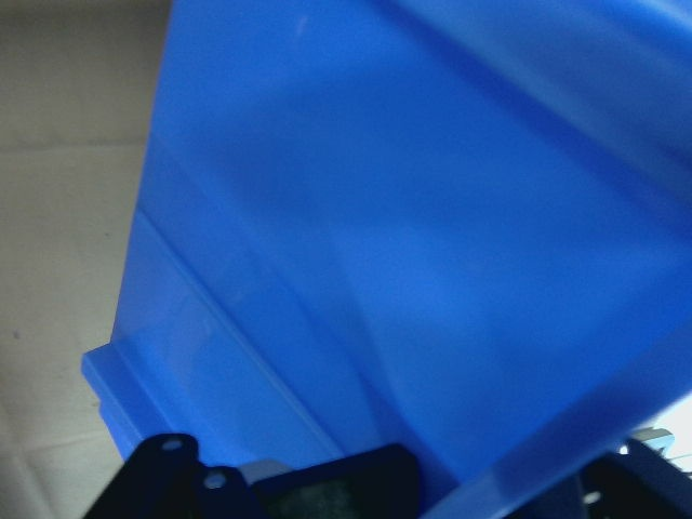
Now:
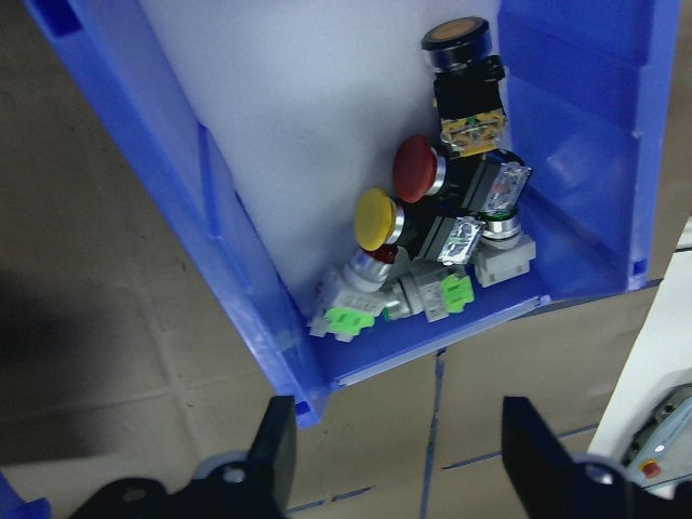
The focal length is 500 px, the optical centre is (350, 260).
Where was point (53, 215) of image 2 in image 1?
out of view
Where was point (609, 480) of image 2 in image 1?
on the gripper
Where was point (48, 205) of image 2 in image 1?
out of view
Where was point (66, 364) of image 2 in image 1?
out of view
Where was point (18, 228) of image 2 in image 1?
out of view
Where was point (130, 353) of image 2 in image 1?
out of view
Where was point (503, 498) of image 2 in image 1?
out of view
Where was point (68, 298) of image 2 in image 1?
out of view
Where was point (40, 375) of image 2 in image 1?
out of view
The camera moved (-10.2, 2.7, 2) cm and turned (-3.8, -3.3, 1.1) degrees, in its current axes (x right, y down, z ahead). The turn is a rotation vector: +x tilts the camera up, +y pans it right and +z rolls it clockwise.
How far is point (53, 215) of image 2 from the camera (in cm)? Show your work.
Same point in image 1: out of view, so can't triangulate
Estimated depth ≈ 29.8 cm
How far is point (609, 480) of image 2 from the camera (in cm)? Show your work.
Same point in image 1: it moves with the camera, so can't triangulate
Estimated depth ≈ 10.2 cm
